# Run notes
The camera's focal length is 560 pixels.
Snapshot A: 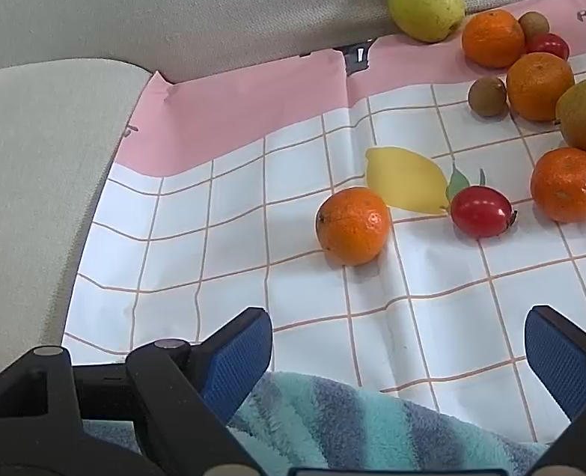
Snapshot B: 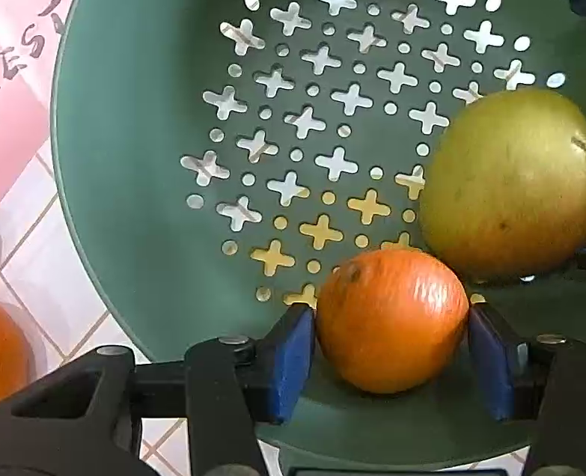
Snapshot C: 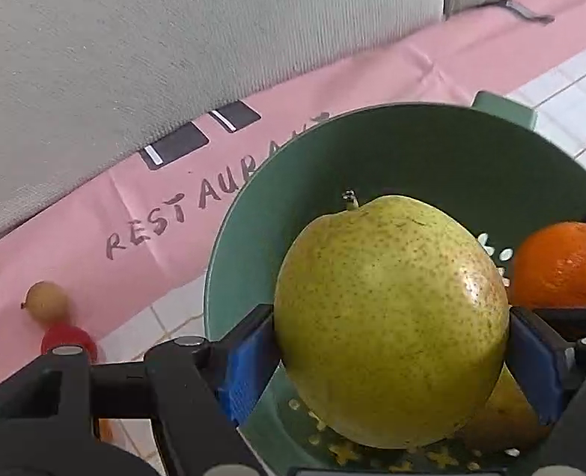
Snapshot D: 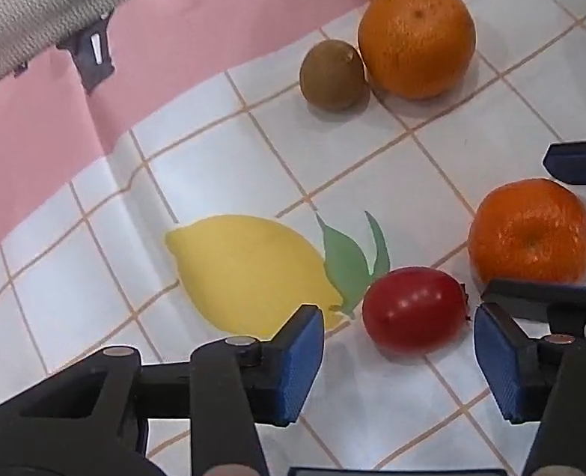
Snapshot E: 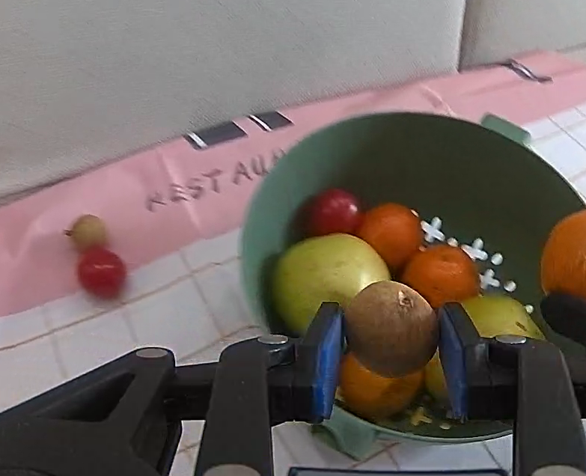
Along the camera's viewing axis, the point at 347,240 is 29.3 centimeters out.
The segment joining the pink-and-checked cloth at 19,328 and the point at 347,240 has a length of 20.8 centimeters.
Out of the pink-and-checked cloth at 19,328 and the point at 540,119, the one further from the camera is the point at 540,119.
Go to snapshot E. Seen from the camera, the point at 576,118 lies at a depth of 45.9 centimeters.
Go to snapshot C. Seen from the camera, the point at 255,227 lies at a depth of 25.4 centimeters.
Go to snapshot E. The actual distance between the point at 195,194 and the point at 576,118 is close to 34.5 centimeters.
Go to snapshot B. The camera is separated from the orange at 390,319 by 11.5 centimeters.
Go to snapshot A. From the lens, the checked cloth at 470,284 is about 29.6 centimeters away.
